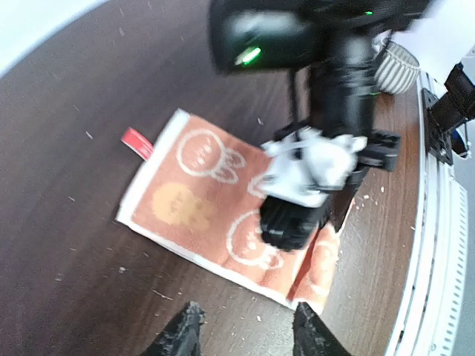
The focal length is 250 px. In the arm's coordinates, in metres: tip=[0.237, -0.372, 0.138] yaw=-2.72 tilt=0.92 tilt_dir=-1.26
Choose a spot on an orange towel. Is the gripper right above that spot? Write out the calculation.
Orange towel: pixel (191, 199)
Where the gripper would land: (225, 310)
Offset right in the picture: about -0.037 m
Offset up in the picture: about 0.099 m
Picture right, in the arm's axes = (cos(yaw), sin(yaw)) = (cos(-2.72), sin(-2.72)) = (-0.912, -0.409)
Picture up, in the arm's axes = (-sin(yaw), cos(yaw)) = (0.409, -0.912)
Move = offset right * picture right + offset up * picture up = -0.037 * (-0.912, -0.409) + 0.099 * (0.409, -0.912) = (0.074, -0.075) m
Goal = tip + move = (0.237, -0.372) + (0.074, -0.075) = (0.311, -0.447) m
Distance to move = sqrt(0.074^2 + (-0.075)^2) = 0.105 m
Lined up (within 0.02 m)? 0.105 >= 0.02, so no
